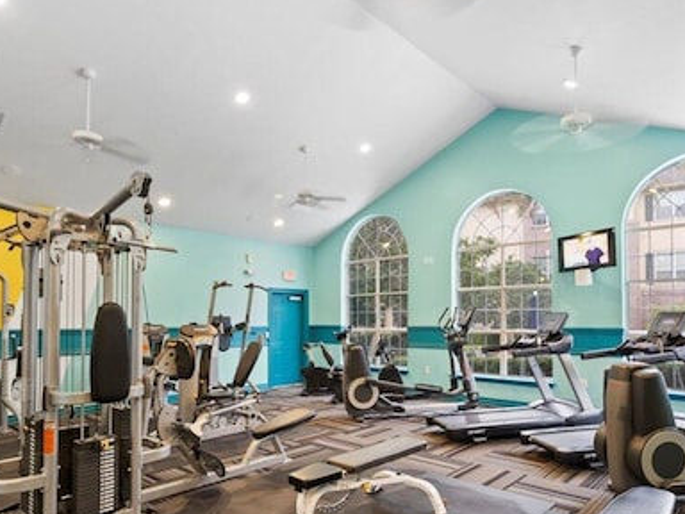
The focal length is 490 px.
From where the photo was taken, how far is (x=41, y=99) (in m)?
5.02

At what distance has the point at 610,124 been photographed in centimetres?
572

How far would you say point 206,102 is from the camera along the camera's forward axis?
18.4ft

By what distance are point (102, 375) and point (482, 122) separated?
641cm

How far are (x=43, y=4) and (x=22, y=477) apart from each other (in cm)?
350

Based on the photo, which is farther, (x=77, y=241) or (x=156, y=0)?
(x=156, y=0)

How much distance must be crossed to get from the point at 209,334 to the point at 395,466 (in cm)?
226

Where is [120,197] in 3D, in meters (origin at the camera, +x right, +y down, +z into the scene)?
(-1.30, -0.34, 3.02)

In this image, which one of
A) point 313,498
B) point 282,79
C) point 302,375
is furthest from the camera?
point 302,375

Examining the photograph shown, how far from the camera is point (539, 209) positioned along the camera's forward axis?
6.86 m

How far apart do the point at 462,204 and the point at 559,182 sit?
1.51 meters

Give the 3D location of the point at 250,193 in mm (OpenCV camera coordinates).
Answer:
(-1364, -926, 7655)

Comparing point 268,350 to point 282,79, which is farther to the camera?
point 268,350

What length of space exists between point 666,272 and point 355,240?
5.28 meters

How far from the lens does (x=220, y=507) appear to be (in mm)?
3346

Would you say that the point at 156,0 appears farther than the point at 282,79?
No

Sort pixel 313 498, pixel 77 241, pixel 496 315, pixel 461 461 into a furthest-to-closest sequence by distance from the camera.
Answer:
pixel 496 315
pixel 461 461
pixel 77 241
pixel 313 498

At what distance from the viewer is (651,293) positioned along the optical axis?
5754 mm

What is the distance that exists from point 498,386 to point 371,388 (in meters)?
2.07

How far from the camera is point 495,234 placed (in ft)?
24.2

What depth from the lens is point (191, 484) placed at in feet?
12.1

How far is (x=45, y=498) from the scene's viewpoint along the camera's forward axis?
287 cm

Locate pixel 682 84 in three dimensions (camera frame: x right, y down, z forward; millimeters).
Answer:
(3054, -1523, 4305)
